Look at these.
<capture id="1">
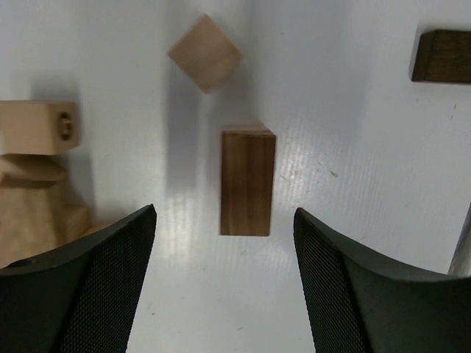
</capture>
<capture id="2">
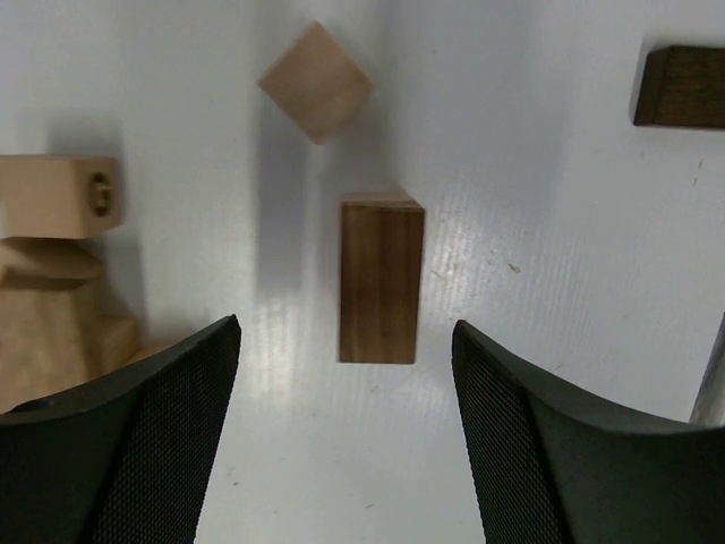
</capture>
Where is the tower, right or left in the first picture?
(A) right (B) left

(B)

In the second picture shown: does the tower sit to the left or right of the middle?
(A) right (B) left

(B)

